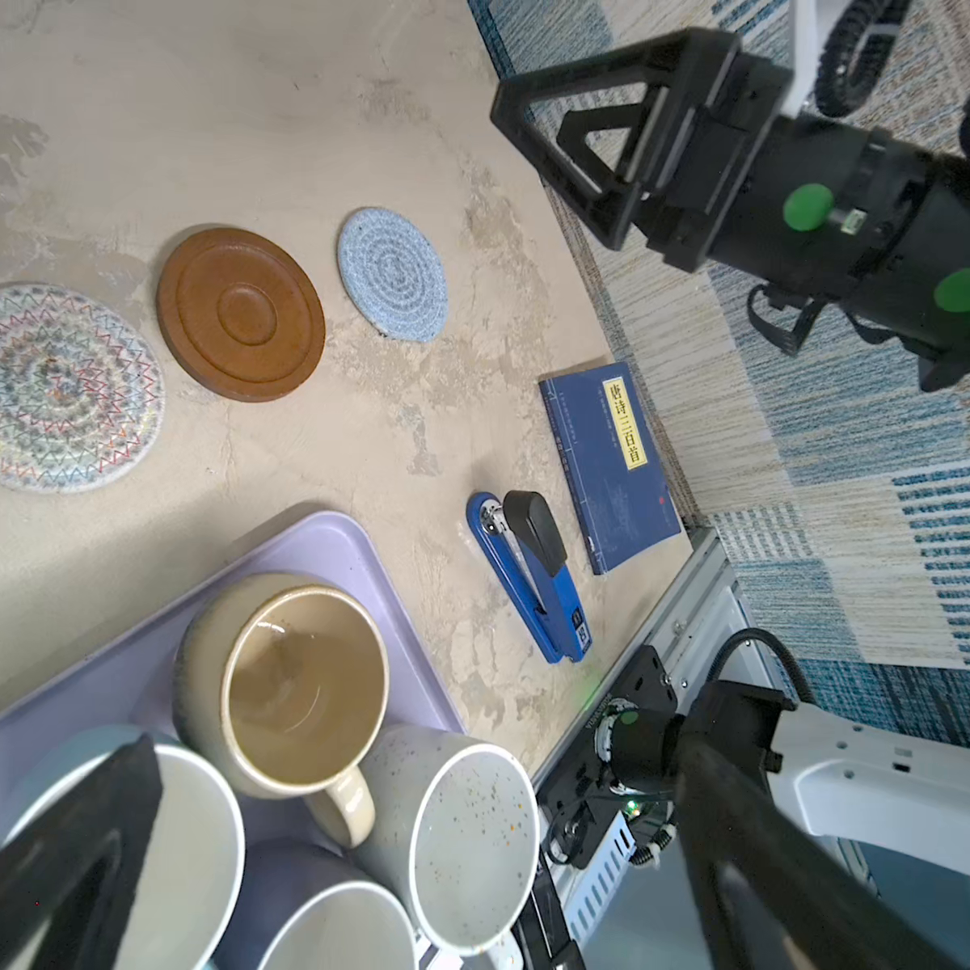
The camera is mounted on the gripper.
Question: Would rotating the camera to the right push the beige mug further from the centre of view?
Answer: Yes.

Question: If the photo were cut vertically halfway between the beige mug and the speckled white cup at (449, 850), would the speckled white cup be on the right or left piece?
Answer: Right.

